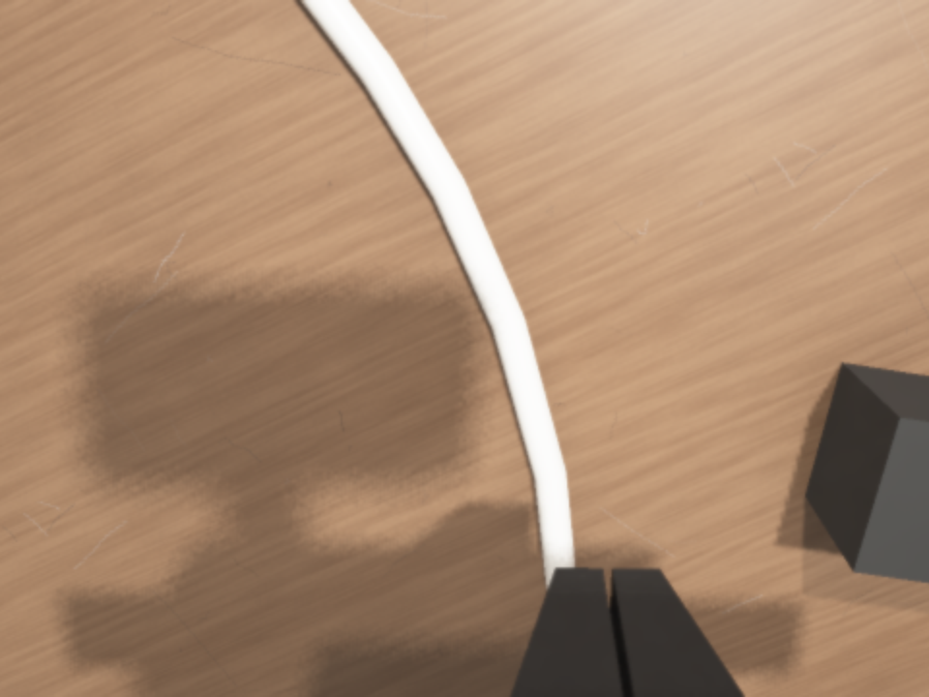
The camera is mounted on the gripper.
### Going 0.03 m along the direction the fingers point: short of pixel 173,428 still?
yes

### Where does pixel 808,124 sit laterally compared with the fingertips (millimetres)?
right by 39 mm

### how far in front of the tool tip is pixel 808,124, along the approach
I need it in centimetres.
roughly 6.6 cm

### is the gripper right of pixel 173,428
yes

